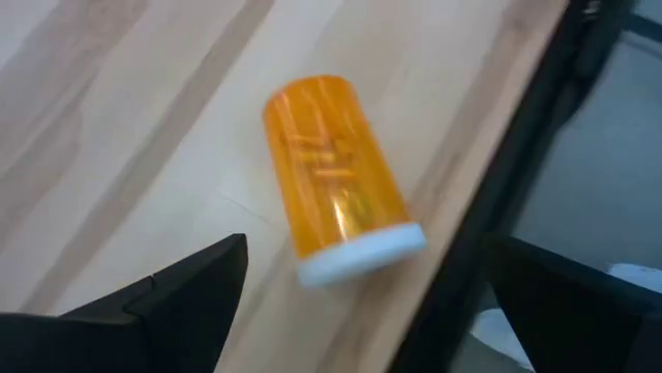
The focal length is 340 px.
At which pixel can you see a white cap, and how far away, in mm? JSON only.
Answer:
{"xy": [362, 254], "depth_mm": 98}

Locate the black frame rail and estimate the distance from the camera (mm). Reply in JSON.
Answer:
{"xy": [486, 208], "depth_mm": 146}

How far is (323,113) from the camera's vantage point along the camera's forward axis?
11.5 cm

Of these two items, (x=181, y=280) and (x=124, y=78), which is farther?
(x=124, y=78)

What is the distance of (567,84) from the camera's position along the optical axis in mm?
161

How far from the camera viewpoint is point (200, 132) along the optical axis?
157 mm

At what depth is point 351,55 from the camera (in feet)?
0.55

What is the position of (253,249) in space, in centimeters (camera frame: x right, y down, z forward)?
(-3.4, 2.5, 14.3)

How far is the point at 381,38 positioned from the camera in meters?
0.17

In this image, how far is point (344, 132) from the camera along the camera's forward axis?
0.11 m

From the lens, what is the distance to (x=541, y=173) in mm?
150

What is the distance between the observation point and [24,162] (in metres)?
0.15

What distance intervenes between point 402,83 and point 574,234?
0.10m

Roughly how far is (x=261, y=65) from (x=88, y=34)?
94 millimetres

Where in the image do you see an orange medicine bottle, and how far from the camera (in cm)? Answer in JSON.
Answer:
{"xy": [336, 176], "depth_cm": 10.7}

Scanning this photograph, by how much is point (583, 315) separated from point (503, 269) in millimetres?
27

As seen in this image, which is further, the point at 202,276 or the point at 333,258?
the point at 333,258

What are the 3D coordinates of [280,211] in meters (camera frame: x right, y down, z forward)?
(-0.023, 0.010, 0.147)

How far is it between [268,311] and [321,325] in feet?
0.07

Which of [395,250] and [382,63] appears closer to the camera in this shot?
[395,250]
